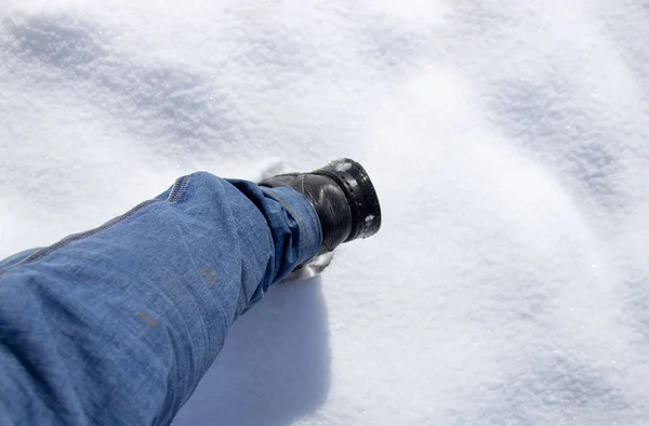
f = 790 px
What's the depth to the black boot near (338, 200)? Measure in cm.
108.8 centimetres

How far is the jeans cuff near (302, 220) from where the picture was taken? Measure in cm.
101.7 centimetres

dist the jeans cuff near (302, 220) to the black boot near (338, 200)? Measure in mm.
89 millimetres

